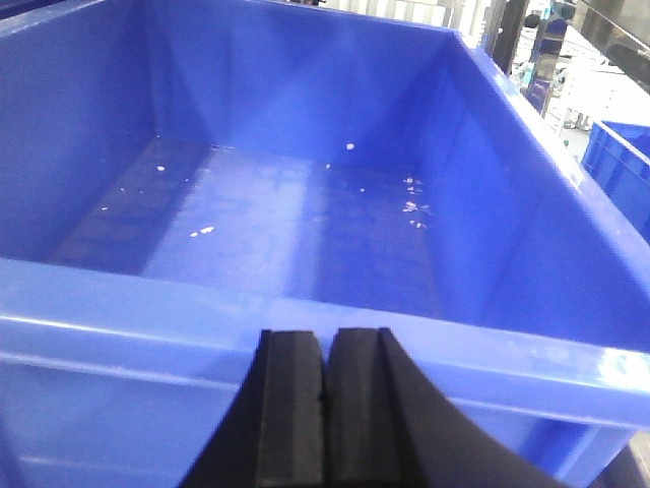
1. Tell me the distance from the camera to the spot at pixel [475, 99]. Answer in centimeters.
41.2
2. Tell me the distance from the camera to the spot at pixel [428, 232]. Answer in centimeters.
50.0
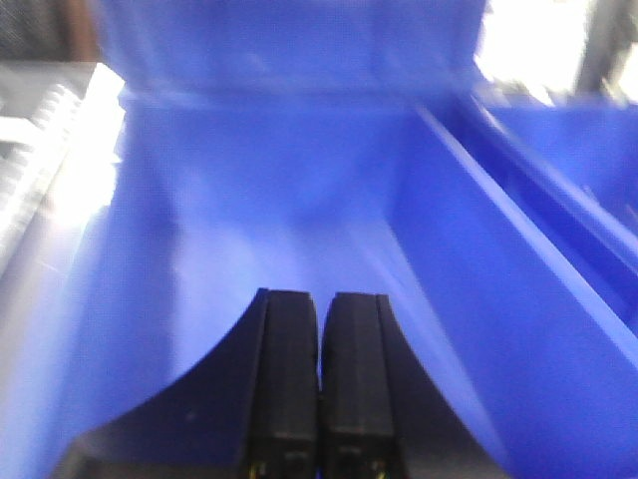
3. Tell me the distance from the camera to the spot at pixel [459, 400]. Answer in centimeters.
44.5
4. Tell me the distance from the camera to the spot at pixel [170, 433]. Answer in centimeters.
6.5
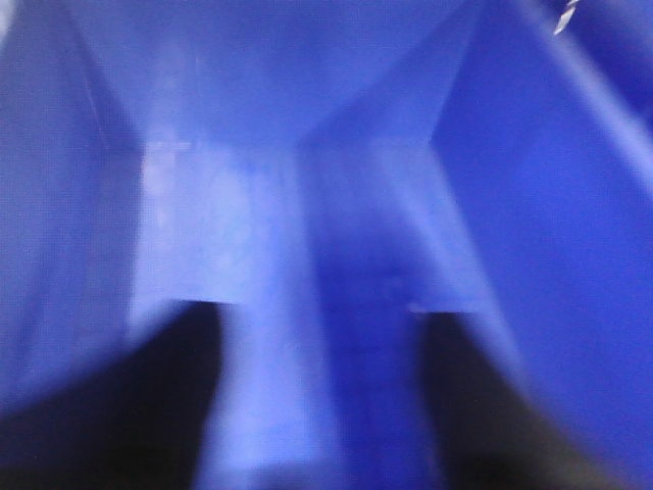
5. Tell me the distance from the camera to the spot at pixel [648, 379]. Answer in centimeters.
25.1
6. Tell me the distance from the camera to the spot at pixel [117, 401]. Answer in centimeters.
7.2
